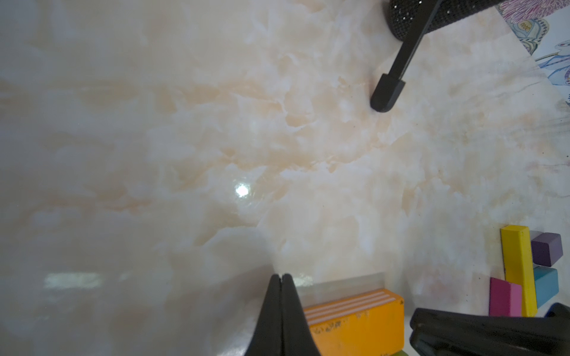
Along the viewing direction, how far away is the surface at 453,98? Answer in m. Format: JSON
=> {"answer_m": 0.197}
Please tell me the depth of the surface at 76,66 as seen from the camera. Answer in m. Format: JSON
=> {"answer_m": 0.072}
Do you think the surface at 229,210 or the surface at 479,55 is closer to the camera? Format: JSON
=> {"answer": "surface at 229,210"}
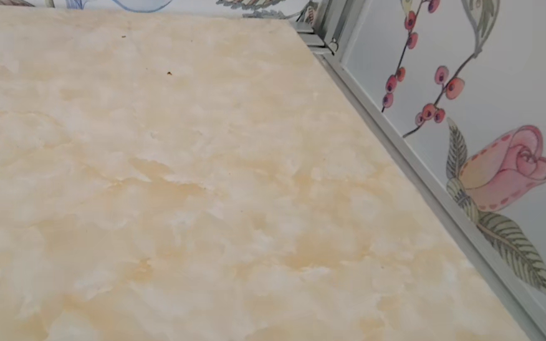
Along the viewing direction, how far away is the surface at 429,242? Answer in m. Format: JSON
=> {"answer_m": 0.277}
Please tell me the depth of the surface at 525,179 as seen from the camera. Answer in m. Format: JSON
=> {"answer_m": 0.364}
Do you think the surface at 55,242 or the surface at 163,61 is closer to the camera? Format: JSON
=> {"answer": "surface at 55,242"}
